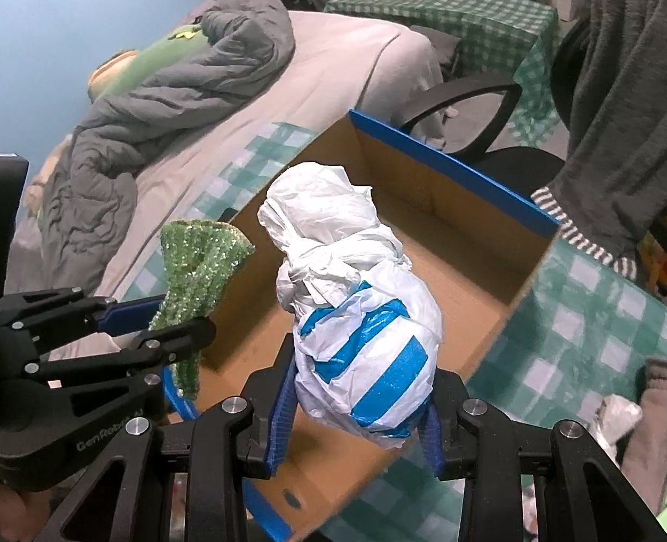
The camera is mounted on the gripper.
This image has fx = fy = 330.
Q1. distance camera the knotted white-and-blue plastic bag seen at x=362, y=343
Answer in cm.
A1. 8.6 cm

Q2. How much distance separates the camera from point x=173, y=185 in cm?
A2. 90.8 cm

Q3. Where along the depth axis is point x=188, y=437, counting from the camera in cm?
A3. 7.2 cm

